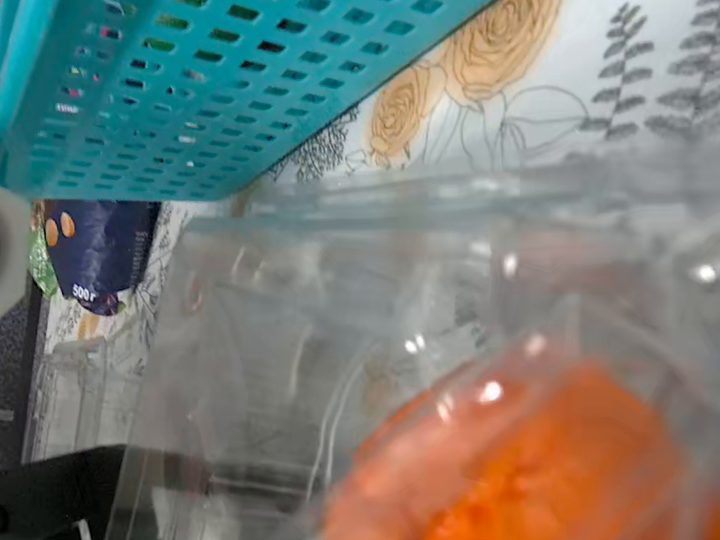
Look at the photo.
Which is further into the scene, the spot at pixel [260, 173] or the spot at pixel [466, 51]?

the spot at pixel [260, 173]

please estimate depth for the spot at pixel [83, 174]

24.5 centimetres

what's the real distance the spot at pixel [172, 158] to the spot at pixel [260, 173]

4.3 centimetres

Not the pixel distance, the real one: how far is the spot at pixel [514, 76] from the spot at pixel [66, 183]?

17.5 centimetres

